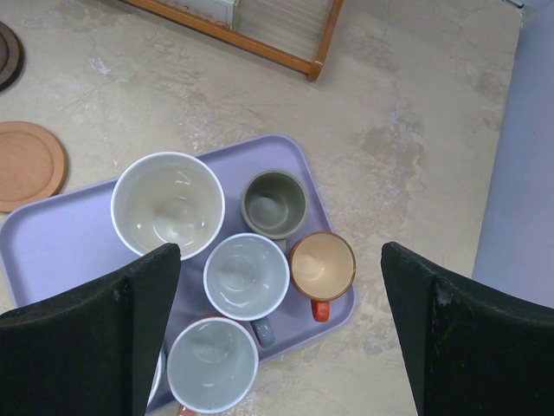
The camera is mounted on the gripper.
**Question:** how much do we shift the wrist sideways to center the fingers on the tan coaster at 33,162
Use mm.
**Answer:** 242 left

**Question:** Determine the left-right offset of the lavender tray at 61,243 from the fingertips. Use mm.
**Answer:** 212 left

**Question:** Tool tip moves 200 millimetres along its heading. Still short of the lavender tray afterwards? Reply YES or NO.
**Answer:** NO.

